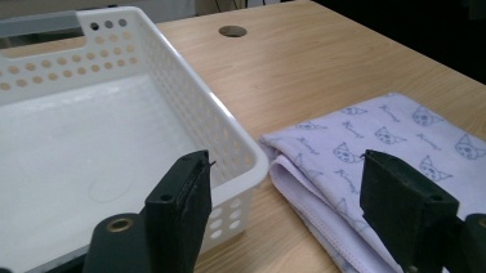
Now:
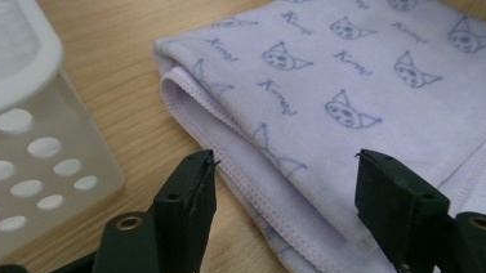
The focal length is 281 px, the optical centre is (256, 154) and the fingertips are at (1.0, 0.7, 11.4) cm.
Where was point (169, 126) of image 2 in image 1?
[269, 191]
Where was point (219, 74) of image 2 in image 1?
[312, 164]
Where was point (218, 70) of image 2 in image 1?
[310, 161]
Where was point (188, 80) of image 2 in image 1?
[291, 165]
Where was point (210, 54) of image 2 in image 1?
[302, 149]
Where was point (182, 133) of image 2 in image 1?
[278, 197]
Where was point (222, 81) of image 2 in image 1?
[315, 169]
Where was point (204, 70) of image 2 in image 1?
[303, 161]
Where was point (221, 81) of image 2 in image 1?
[314, 169]
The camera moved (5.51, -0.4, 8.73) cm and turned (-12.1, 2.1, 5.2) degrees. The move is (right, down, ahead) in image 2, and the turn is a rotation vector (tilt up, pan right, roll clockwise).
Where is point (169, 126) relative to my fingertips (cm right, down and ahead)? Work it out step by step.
Match in image 1: (269, 191)
Lens distortion: small
Without the rotation = (269, 191) rotated by (12.1, -2.1, -5.2) degrees = (259, 131)
Shift in x = 259 - 169 = 90 px
Pixels from centre = 259 - 256 = 3 px
Depth = (focal length · move right - pixels from centre · move ahead) / shift = (281 · 5.51 - 3 · 8.73) / 90 = (1548.31 - 26.19) / 90 = 1522.12 / 90 = 16.9 cm
Right of the camera = (x - centre x) · depth / focal length = (169 - 256) · 16.9 / 281 = -5.2 cm
Down from the camera = (y - centre y) · depth / focal length = (126 - 154) · 16.9 / 281 = -1.7 cm
Offset = (right, down, depth) - fingertips = (-5.2, -1.7, 16.9) - (1.0, 0.7, 11.4) = (-6.2, -2.4, 5.5) cm
Between the fingers? no
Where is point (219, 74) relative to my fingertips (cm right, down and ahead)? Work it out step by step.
Match in image 1: (312, 164)
Lens distortion: small
Without the rotation = (312, 164) rotated by (12.1, -2.1, -5.2) degrees = (300, 100)
Shift in x = 300 - 219 = 81 px
Pixels from centre = 300 - 256 = 44 px
Depth = (focal length · move right - pixels from centre · move ahead) / shift = (281 · 5.51 - 44 · 8.73) / 81 = (1548.31 - 384.12) / 81 = 1164.19 / 81 = 14.4 cm
Right of the camera = (x - centre x) · depth / focal length = (219 - 256) · 14.4 / 281 = -1.9 cm
Down from the camera = (y - centre y) · depth / focal length = (74 - 154) · 14.4 / 281 = -4.1 cm
Offset = (right, down, depth) - fingertips = (-1.9, -4.1, 14.4) - (1.0, 0.7, 11.4) = (-2.9, -4.8, 3.0) cm
Between the fingers? no
